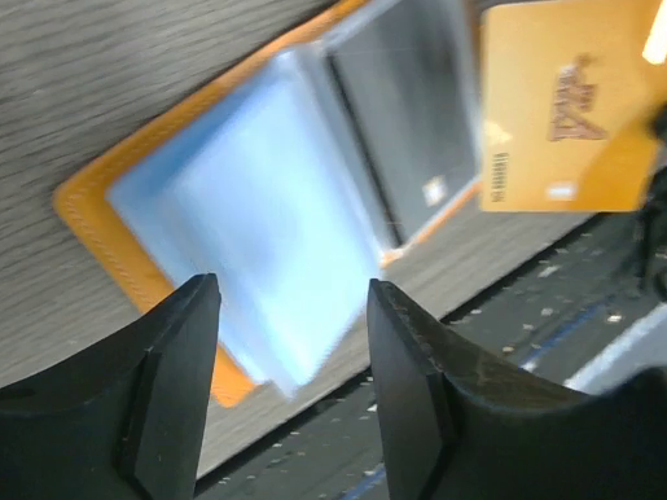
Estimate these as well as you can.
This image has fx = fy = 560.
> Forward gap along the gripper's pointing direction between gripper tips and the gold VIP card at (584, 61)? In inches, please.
The gold VIP card at (584, 61): 2.0 inches.
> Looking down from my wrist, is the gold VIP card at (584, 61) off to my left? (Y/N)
N
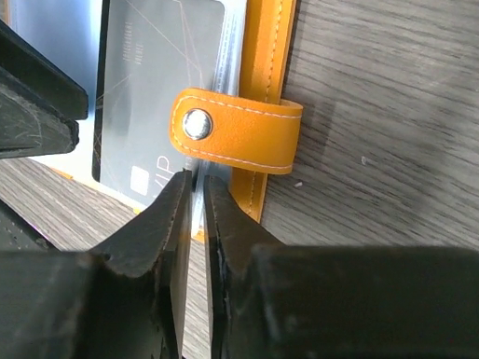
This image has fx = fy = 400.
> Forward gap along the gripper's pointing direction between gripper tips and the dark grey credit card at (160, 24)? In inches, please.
The dark grey credit card at (160, 24): 1.6 inches.
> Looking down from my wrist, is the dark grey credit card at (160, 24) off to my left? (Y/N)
Y
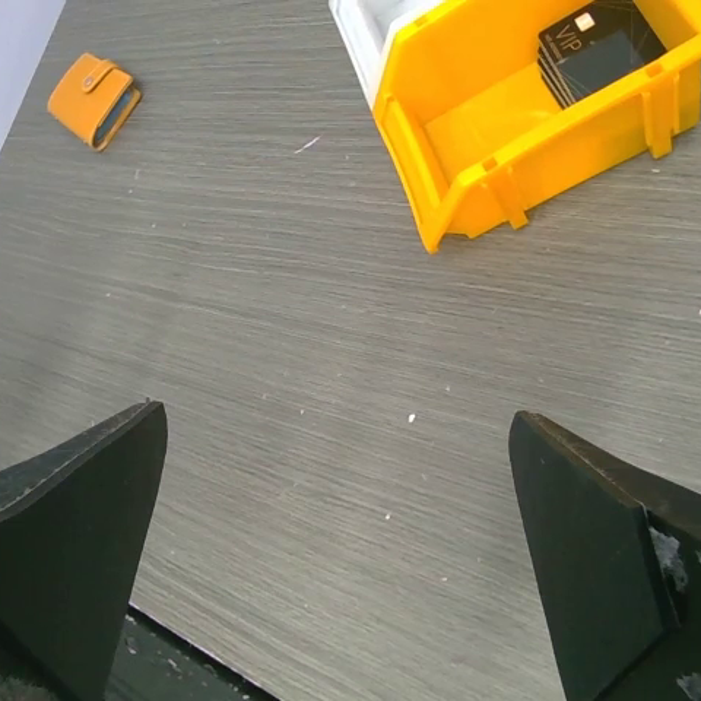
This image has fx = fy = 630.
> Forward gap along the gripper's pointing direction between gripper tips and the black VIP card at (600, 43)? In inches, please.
The black VIP card at (600, 43): 11.7 inches.
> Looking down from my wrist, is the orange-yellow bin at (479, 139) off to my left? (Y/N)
N
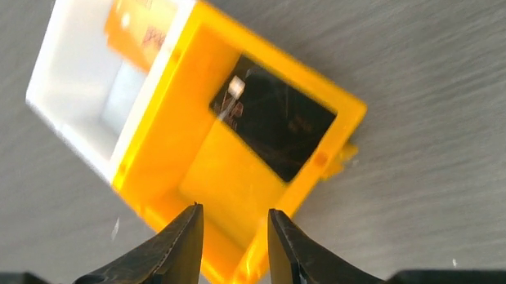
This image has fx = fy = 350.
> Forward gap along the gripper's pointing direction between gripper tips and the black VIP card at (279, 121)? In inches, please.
The black VIP card at (279, 121): 4.0 inches.
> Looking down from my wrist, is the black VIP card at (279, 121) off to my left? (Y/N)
N
